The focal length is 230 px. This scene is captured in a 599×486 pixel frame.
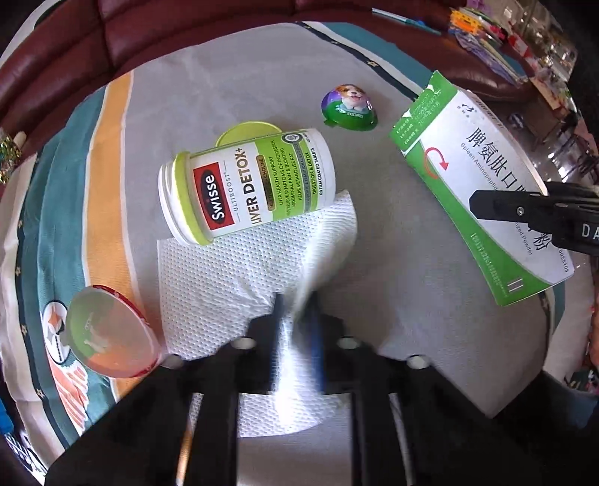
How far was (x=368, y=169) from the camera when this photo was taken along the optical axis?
15.3 centimetres

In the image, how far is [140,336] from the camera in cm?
10.0

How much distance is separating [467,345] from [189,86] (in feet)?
1.135

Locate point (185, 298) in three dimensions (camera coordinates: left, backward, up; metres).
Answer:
(0.062, -0.119, -0.031)

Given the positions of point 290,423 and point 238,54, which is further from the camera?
point 238,54

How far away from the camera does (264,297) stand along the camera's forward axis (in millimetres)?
122

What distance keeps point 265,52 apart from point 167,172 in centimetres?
25.0

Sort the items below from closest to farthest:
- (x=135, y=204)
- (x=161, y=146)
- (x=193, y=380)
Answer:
(x=193, y=380) → (x=135, y=204) → (x=161, y=146)

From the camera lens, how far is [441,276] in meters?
0.126

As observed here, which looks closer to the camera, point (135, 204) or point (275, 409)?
point (275, 409)

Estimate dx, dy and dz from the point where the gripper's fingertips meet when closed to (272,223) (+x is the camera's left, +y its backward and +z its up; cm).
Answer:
(1.2, -0.5, 4.6)

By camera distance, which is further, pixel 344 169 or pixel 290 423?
pixel 344 169

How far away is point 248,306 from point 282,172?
0.072m

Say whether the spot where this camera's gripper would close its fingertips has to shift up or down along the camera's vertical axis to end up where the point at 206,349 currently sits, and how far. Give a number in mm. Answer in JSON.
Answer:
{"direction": "down", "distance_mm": 23}

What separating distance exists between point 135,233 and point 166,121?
0.117 m

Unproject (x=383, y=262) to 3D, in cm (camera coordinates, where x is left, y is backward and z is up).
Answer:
(-5.3, -12.9, -1.1)

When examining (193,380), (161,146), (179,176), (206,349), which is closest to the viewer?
(193,380)

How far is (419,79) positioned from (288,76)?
178 millimetres

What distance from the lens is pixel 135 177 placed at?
5.85 inches

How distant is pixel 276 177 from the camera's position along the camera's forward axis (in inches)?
3.87

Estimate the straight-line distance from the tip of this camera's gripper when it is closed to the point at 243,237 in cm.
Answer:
4.8

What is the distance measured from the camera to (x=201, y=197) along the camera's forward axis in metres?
0.093

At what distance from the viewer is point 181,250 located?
0.129 meters

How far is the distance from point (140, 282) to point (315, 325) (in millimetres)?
110

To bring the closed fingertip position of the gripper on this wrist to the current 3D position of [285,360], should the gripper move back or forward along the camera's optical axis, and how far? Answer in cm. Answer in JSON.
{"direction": "back", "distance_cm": 2.7}

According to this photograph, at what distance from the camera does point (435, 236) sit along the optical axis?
136 mm

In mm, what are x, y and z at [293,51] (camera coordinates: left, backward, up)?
(0, -224, 250)
